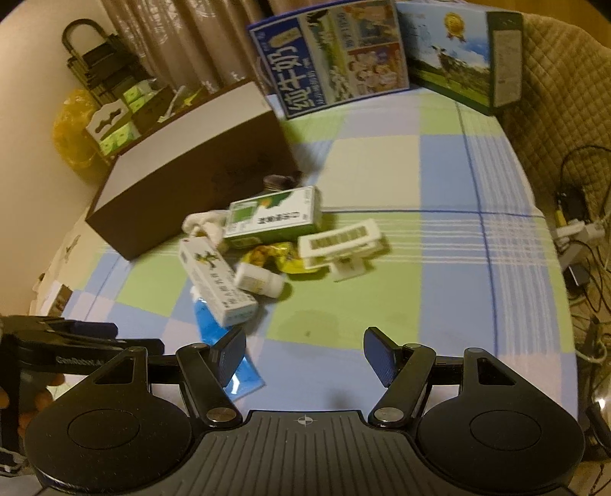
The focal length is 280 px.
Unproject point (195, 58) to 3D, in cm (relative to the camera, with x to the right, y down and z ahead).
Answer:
(-70.1, -130.7, 137.6)

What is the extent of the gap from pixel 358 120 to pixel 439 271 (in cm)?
34.9

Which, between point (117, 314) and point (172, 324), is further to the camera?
point (117, 314)

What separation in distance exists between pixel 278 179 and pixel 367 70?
1.110 ft

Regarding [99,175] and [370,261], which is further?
[99,175]

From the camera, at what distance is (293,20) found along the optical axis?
0.38 metres

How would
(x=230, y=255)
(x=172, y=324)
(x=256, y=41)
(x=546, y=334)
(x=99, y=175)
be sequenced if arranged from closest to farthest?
(x=546, y=334)
(x=172, y=324)
(x=230, y=255)
(x=256, y=41)
(x=99, y=175)

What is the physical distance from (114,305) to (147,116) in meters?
1.17

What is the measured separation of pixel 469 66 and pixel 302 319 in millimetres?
497

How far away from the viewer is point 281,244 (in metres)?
0.33

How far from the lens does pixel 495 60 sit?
301 millimetres

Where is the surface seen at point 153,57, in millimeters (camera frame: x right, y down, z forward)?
(-1078, -1461, 1417)

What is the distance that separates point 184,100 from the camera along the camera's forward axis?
3.770ft

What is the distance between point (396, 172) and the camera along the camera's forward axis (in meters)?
0.37

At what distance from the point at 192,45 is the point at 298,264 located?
1819mm

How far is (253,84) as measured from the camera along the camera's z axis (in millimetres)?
500

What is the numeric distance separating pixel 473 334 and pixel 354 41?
1.734 ft

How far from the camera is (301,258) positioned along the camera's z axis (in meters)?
0.32

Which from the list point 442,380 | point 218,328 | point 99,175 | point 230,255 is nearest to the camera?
point 442,380

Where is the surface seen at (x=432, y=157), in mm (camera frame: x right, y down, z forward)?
(186, -155, 369)

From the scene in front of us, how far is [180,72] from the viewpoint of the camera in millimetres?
1489

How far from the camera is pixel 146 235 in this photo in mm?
421

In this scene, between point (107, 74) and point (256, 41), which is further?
point (107, 74)
